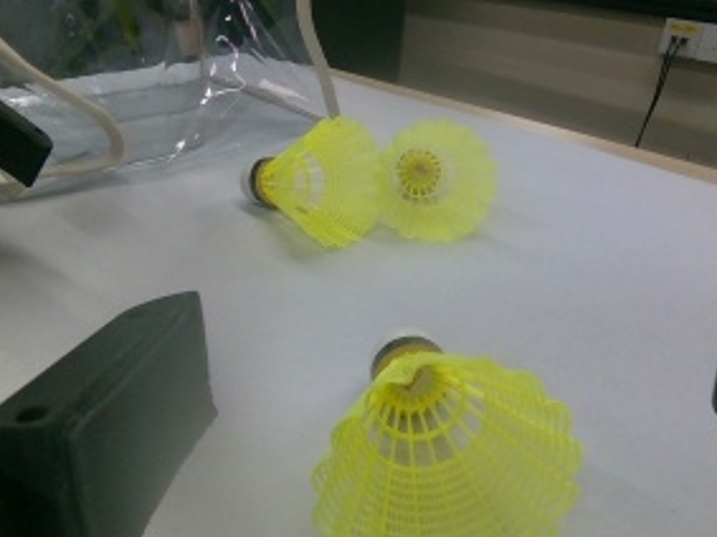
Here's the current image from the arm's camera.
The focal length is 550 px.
> Looking at the picture, what's the actual width of the yellow shuttlecock at 312,181? Reply in plain English.
The yellow shuttlecock at 312,181: about 5.8 centimetres.
> Calculate the distance from the yellow shuttlecock at 312,181 to the wall socket at 713,41. Reply in plain English.
The distance is about 126.7 centimetres.
